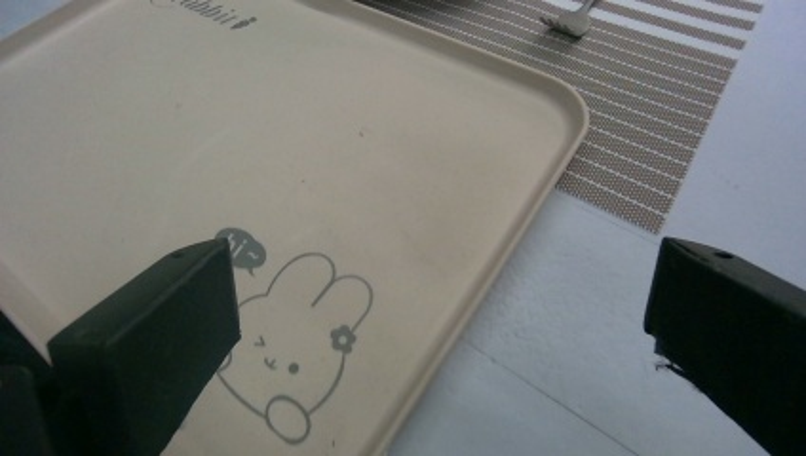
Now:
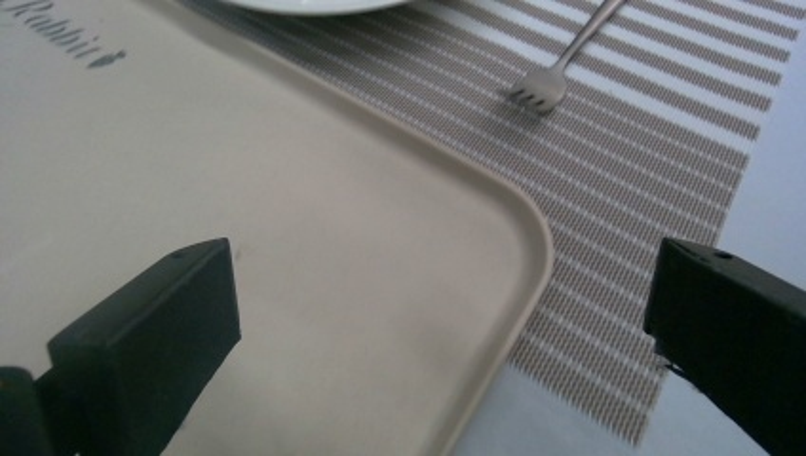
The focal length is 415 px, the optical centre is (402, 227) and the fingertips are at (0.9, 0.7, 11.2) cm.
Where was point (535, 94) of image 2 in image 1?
[566, 27]
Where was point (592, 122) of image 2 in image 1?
[611, 45]
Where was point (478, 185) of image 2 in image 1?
[529, 83]
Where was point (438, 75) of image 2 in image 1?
[490, 20]
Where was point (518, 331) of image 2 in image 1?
[560, 172]
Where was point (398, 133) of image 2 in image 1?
[463, 51]
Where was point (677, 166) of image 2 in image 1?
[680, 69]
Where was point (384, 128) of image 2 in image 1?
[457, 52]
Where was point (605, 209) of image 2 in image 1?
[625, 98]
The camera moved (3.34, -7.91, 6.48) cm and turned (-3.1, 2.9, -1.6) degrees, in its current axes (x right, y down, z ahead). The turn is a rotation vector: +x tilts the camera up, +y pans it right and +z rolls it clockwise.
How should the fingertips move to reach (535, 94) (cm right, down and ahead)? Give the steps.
Match in image 1: (566, 27)
Lens distortion: small
With the camera's turn undone = (566, 27) rotated by (3.1, -2.9, 1.6) degrees = (552, 7)
Disparity in y = 7 − 94 = -87 px
Pixels from centre = 7 − 227 = -220 px
Depth = (focal length × move down − pixels from centre × move ahead) ÷ disparity = (415 × (-7.91) − (-220) × 6.48) ÷ (-87) = (-3282.65 − (-1425.6)) ÷ (-87) = -1857.05 ÷ (-87) = 21.3 cm
Right of the camera = (x − centre x) × depth ÷ focal length = (535 − 402) × 21.3 ÷ 415 = 6.8 cm
Down from the camera = (y − centre y) × depth ÷ focal length = (94 − 227) × 21.3 ÷ 415 = -6.8 cm
Offset = (right, down, depth) − fingertips = (6.8, -6.8, 21.3) − (0.9, 0.7, 11.2) = (5.9, -7.5, 10.1) cm
Would closing now pinch that exact spot? no
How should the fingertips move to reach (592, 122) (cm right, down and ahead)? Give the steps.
Match in image 1: (611, 45)
Lens distortion: small
With the camera's turn undone = (611, 45) rotated by (3.1, -2.9, 1.6) degrees = (595, 28)
Disparity in y = 28 − 122 = -94 px
Pixels from centre = 28 − 227 = -199 px
Depth = (focal length × move down − pixels from centre × move ahead) ÷ disparity = (415 × (-7.91) − (-199) × 6.48) ÷ (-94) = (-3282.65 − (-1289.52)) ÷ (-94) = -1993.13 ÷ (-94) = 21.2 cm
Right of the camera = (x − centre x) × depth ÷ focal length = (592 − 402) × 21.2 ÷ 415 = 9.7 cm
Down from the camera = (y − centre y) × depth ÷ focal length = (122 − 227) × 21.2 ÷ 415 = -5.4 cm
Offset = (right, down, depth) − fingertips = (9.7, -5.4, 21.2) − (0.9, 0.7, 11.2) = (8.8, -6.1, 10.0) cm
Would closing now pinch that exact spot? no
